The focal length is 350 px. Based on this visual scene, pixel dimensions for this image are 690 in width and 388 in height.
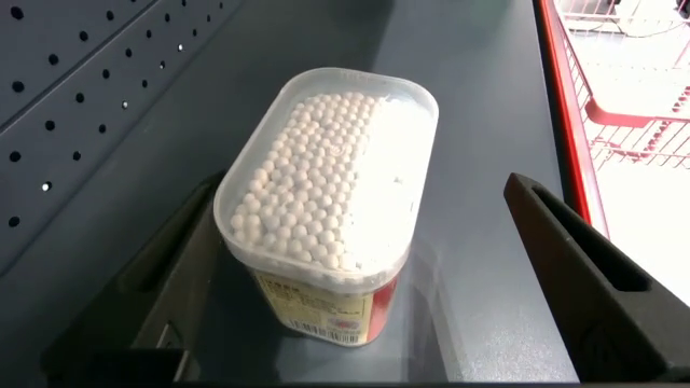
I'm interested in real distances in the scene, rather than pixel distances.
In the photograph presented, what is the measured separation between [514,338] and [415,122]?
0.11 metres

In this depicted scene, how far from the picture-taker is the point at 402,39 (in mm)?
305

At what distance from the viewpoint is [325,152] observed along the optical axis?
0.11 meters

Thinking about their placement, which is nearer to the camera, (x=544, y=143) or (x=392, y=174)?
(x=392, y=174)

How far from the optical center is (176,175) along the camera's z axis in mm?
223

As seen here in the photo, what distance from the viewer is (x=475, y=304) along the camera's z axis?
0.16 m

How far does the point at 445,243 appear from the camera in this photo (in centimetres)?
18.3

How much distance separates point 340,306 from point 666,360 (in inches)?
3.04

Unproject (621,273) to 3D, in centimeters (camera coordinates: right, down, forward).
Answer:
(6.6, 1.7, 8.3)

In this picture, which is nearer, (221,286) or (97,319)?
(97,319)

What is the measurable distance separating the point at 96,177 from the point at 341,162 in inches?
7.74

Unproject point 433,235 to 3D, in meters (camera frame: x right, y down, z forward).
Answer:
(0.048, 0.019, 0.186)

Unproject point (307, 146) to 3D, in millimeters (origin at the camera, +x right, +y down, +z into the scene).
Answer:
(-12, -17, 114)

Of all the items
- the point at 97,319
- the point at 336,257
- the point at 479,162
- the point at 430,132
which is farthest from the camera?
the point at 479,162

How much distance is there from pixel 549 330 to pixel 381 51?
23.8cm

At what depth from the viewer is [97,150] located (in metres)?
0.23

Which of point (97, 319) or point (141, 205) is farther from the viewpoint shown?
point (141, 205)

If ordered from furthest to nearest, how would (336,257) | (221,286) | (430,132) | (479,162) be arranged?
1. (479,162)
2. (221,286)
3. (430,132)
4. (336,257)

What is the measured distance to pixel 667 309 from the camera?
0.07 metres

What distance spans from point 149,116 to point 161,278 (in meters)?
0.21

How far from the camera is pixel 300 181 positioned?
0.11 meters

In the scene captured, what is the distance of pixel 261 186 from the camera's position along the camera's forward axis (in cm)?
10.8

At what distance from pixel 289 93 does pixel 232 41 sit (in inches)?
9.14
